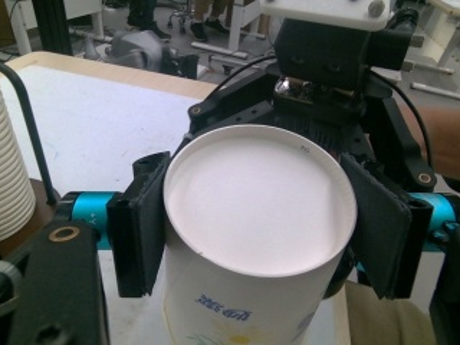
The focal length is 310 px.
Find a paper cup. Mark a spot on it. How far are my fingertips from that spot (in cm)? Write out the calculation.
Where the fingertips would meet: pixel (252, 193), depth: about 11.4 cm
Paper cup: pixel (260, 204), depth: about 9.1 cm
Forward = object depth - fingertip depth = 9.1 - 11.4 = -2.3 cm
Right of the fingertips: about 0.1 cm
Down from the fingertips: about 0.2 cm
Straight-line distance = sqrt(forward^2 + right^2 + down^2) = sqrt((-2.3)^2 + 0.1^2 + 0.2^2) = 2.3 cm
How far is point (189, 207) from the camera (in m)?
0.089
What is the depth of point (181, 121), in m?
0.442
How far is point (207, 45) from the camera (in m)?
2.630
